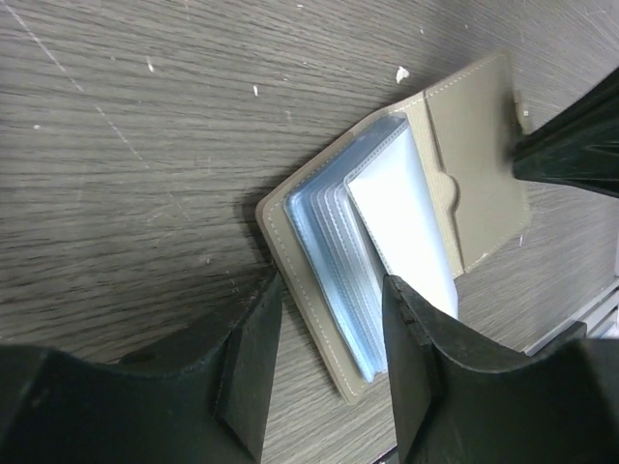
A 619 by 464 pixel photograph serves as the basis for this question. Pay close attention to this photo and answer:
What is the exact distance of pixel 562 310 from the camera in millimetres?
400

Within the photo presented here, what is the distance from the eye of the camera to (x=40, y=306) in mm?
106

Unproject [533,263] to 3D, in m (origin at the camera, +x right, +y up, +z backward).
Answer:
(0.184, -0.026, -0.330)

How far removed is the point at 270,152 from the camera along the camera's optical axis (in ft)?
0.480

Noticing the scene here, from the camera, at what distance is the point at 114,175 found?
4.49 inches

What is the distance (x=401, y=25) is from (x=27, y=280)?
173mm

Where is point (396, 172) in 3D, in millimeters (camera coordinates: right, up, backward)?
(34, 23, -160)

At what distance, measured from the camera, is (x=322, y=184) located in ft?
0.474

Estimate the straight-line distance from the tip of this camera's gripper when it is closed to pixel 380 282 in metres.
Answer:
0.023

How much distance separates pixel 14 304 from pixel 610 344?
0.386ft

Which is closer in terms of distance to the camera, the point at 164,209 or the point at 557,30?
the point at 164,209

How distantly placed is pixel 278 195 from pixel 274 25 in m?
0.057

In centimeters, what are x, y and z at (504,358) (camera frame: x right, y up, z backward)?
(3.5, -2.3, -7.3)

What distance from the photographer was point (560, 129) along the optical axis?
185 millimetres

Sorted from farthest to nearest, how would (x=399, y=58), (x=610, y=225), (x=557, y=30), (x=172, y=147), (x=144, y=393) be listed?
(x=610, y=225)
(x=557, y=30)
(x=399, y=58)
(x=172, y=147)
(x=144, y=393)

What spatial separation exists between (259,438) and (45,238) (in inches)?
2.86

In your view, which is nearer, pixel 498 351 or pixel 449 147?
pixel 498 351

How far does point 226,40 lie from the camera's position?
0.131 metres

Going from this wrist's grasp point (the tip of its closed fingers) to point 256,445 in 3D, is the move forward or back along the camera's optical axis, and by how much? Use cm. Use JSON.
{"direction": "back", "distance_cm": 4.6}

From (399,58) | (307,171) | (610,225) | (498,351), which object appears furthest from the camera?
(610,225)

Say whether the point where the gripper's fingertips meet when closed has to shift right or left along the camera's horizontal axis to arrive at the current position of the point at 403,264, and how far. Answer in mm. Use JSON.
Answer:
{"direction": "right", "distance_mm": 30}

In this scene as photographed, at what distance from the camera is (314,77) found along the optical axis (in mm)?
156

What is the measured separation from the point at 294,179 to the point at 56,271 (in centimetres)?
7.6

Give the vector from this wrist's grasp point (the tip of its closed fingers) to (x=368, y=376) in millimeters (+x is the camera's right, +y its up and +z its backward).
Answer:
(18, -43, -27)

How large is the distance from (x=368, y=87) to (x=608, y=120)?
10.1 cm

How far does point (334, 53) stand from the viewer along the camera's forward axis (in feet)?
0.528

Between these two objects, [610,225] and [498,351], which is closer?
[498,351]
